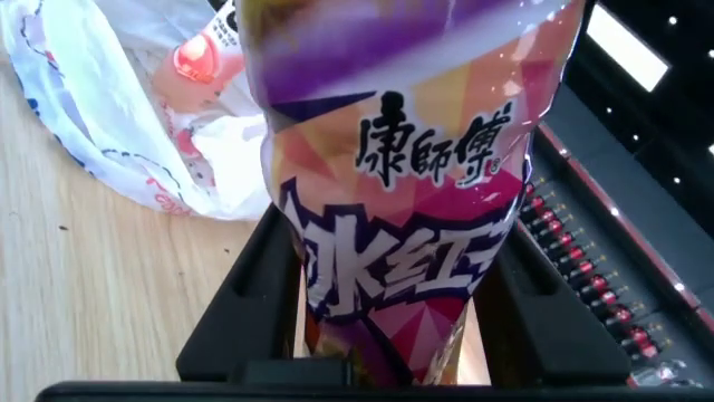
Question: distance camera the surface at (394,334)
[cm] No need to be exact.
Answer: 8 centimetres.

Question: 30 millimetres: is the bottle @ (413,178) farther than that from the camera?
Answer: yes

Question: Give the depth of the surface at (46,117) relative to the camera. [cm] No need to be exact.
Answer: 24 centimetres.

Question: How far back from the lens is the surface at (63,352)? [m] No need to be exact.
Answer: Somewhere near 0.18 metres.

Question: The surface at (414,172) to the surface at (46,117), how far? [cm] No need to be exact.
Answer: 29 centimetres or so.

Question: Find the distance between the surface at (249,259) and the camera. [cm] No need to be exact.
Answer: That's 9 centimetres.

